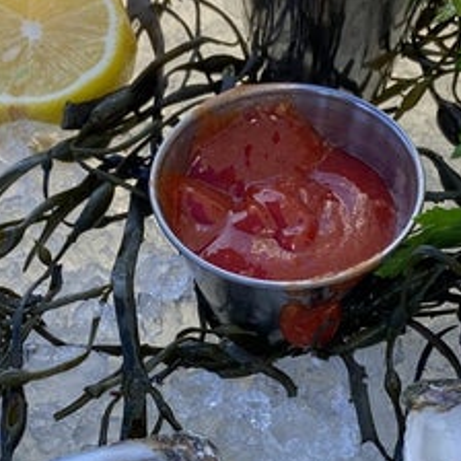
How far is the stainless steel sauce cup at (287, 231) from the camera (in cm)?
32.6
